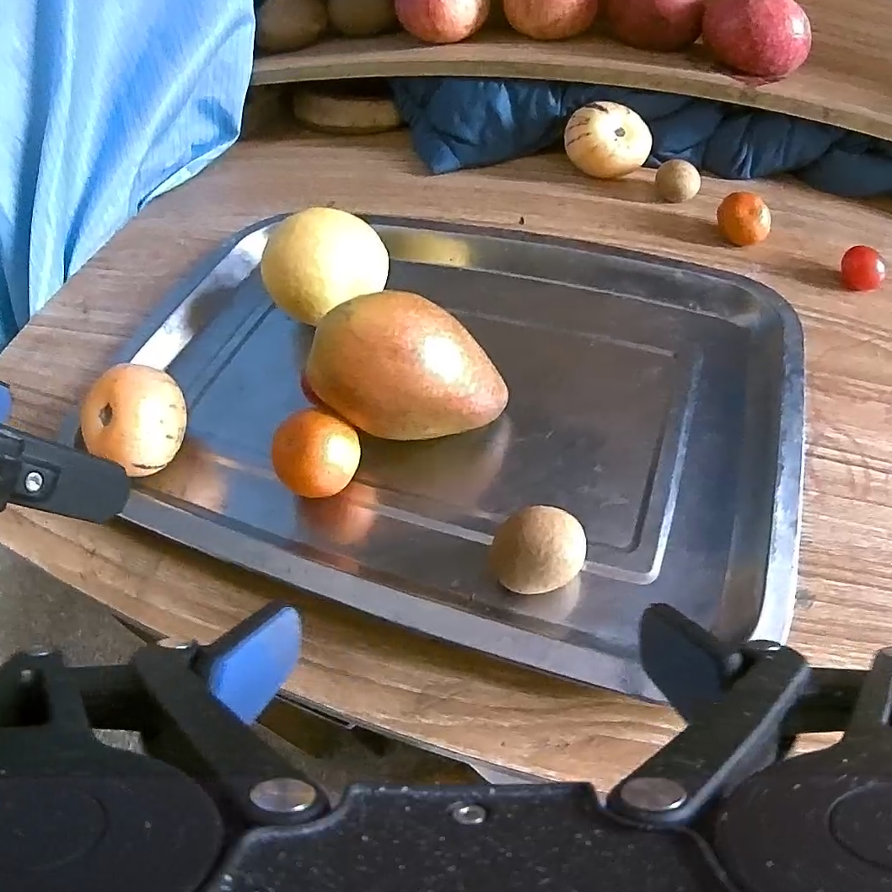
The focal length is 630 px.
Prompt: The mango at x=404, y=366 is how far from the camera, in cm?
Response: About 20 centimetres.

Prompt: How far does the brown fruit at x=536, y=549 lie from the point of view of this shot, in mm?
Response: About 181 millimetres.

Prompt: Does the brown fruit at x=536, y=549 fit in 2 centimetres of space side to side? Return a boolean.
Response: False

